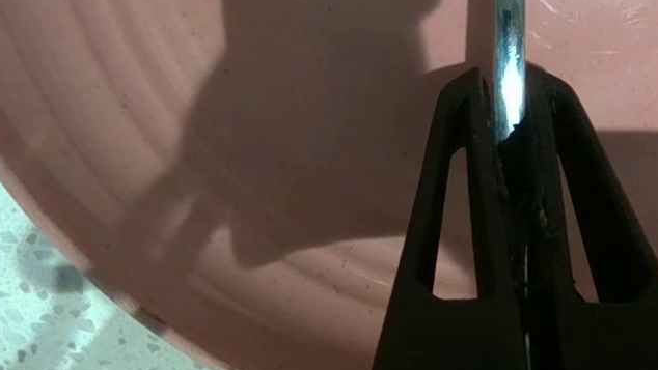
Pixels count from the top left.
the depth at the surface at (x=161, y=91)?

About 5.3 inches.

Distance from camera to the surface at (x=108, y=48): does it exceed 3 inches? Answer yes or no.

yes

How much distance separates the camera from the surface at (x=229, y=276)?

It's roughly 5.5 inches from the lens.

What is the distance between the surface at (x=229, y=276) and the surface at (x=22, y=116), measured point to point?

Roughly 1.8 inches in a straight line.

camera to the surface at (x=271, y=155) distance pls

It's roughly 5.5 inches from the lens.

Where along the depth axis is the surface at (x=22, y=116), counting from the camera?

Approximately 5.0 inches.

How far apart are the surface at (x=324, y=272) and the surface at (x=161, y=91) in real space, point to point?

About 1.9 inches.

